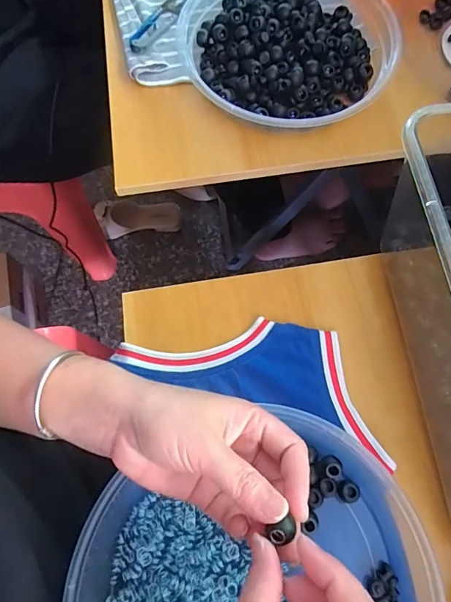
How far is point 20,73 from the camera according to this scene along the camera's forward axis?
1.616ft

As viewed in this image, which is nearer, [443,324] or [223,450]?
[223,450]

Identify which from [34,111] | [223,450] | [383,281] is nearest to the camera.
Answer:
[223,450]

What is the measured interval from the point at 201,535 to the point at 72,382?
146 mm

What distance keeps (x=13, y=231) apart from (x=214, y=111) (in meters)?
0.763

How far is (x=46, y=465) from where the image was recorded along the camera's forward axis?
1.070 feet

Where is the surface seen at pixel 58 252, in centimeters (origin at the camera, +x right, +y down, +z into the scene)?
(-38.8, -11.5, 98.5)

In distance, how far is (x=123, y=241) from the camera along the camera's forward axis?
96.4 cm

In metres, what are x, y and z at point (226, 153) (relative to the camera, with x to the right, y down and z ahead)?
(0.002, -0.137, 0.382)

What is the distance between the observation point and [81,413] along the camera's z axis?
258mm

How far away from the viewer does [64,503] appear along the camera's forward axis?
1.070 feet

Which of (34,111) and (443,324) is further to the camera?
(34,111)

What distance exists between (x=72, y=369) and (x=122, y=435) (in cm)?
5.3

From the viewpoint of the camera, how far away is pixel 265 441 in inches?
10.06

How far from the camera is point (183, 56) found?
1.406ft

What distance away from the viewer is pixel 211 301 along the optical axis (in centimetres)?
37.7

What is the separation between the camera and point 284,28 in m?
0.407

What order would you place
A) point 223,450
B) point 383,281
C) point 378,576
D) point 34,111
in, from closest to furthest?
point 223,450 < point 378,576 < point 383,281 < point 34,111

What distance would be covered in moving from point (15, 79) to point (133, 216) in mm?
451

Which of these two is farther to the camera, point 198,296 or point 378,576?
point 198,296

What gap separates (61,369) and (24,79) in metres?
0.404

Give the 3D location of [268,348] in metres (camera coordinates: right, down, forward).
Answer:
(0.036, 0.039, 0.354)

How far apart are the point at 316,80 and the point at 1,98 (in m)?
0.370
